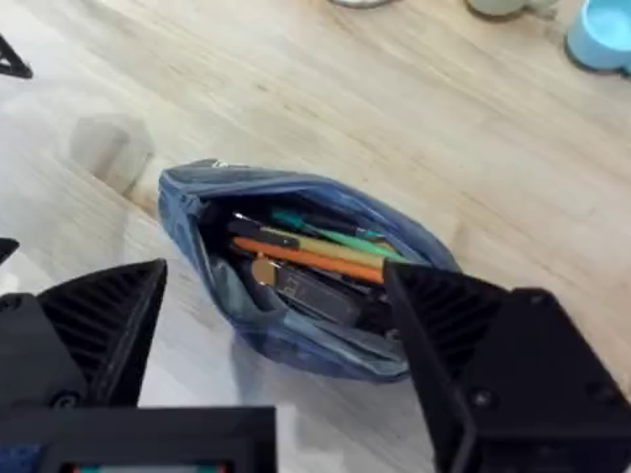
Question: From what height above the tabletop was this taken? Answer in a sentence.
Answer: The lens's height over the tabletop is 37.9 centimeters.

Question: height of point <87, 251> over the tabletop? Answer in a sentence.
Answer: Point <87, 251> is 0.0 centimeters above the tabletop.

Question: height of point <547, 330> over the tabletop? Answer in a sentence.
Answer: Measured up from the tabletop, point <547, 330> is at 26.9 centimeters.

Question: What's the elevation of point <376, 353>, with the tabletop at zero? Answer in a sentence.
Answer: Relative to the tabletop, the height of point <376, 353> is 6.3 centimeters.

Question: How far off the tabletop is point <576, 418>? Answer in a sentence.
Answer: Point <576, 418> is 28.6 centimeters above the tabletop.

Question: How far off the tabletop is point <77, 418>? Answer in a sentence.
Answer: Relative to the tabletop, the height of point <77, 418> is 30.1 centimeters.

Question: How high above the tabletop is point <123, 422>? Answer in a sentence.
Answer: Relative to the tabletop, the height of point <123, 422> is 30.1 centimeters.

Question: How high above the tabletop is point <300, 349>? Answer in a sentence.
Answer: Relative to the tabletop, the height of point <300, 349> is 7.3 centimeters.

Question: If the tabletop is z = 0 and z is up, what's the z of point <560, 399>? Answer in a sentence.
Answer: Relative to the tabletop, the height of point <560, 399> is 28.3 centimeters.

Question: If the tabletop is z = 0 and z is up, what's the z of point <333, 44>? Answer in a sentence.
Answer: Relative to the tabletop, the height of point <333, 44> is 0.0 centimeters.

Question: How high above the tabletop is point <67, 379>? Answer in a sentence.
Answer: Relative to the tabletop, the height of point <67, 379> is 29.2 centimeters.

